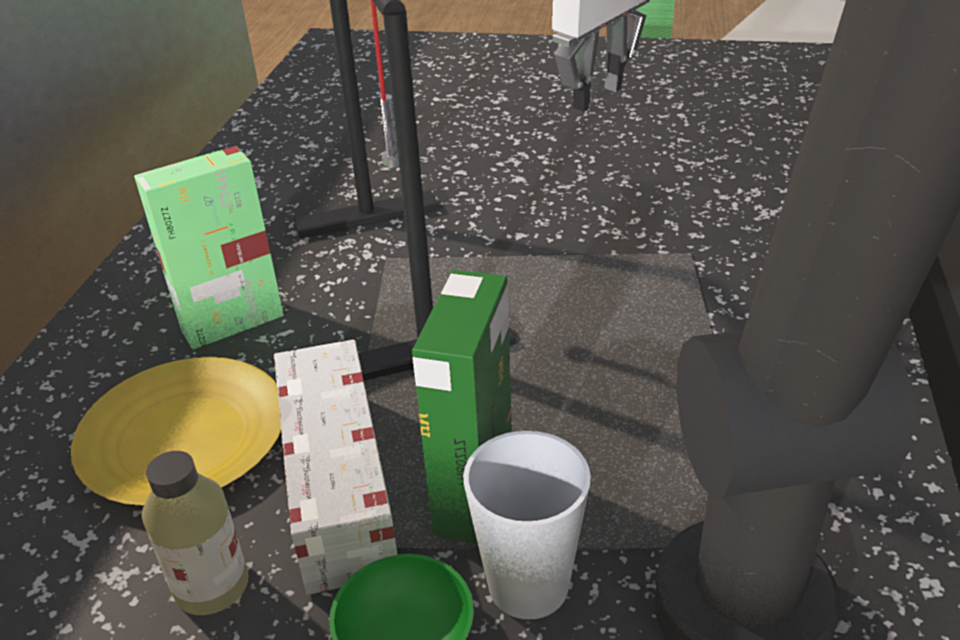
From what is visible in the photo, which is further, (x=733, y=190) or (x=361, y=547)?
(x=733, y=190)

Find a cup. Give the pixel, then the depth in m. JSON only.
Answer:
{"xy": [527, 493], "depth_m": 0.645}

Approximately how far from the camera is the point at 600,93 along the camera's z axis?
129.6 centimetres

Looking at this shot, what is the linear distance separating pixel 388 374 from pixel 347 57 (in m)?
0.328

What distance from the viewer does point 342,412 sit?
2.310 ft

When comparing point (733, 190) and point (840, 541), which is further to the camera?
point (733, 190)

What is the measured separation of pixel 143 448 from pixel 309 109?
2.153 feet

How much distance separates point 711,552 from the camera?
1.864 ft

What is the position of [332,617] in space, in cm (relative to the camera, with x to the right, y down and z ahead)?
(-9.7, 19.5, 61.1)

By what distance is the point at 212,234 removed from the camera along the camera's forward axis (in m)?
0.830

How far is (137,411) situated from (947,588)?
64.9 centimetres

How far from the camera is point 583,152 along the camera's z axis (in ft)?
3.810

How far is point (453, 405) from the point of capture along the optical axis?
0.602 metres

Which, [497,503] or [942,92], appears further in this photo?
[497,503]

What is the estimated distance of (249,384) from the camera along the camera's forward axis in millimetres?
819

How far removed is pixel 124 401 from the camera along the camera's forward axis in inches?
31.84

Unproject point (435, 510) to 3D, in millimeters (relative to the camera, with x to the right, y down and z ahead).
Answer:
(-32, 138, 672)

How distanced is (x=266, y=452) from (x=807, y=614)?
0.417 meters
